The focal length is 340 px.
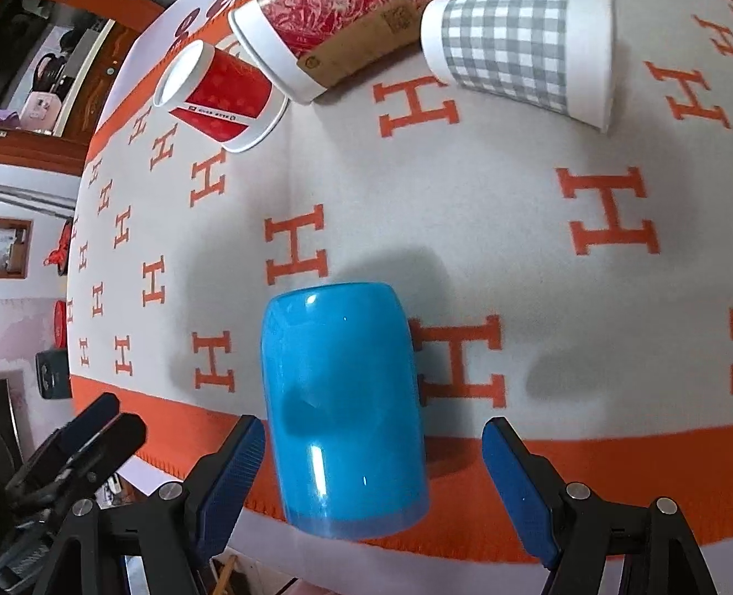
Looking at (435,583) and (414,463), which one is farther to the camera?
(435,583)

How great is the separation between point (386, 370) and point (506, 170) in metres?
0.115

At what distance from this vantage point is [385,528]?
114mm

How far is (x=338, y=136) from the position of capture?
0.198m

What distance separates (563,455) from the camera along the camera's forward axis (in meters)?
0.132

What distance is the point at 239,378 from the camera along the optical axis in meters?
0.222

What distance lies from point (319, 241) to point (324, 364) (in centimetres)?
9.4

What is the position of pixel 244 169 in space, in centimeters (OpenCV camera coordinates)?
(-9.1, -9.9, 23.3)

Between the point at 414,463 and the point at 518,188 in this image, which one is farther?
the point at 518,188

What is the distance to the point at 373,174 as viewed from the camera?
0.186 metres

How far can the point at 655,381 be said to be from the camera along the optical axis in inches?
4.51

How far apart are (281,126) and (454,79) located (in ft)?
0.429

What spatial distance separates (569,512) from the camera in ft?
0.194

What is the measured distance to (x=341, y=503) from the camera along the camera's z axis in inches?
4.53

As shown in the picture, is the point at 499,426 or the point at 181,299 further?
the point at 181,299

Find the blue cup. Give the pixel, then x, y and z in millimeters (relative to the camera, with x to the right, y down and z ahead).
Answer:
(345, 410), at (-8, 42, 122)

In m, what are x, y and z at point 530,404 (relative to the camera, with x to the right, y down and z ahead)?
(0.079, 0.049, 0.142)

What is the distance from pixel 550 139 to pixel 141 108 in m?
0.507
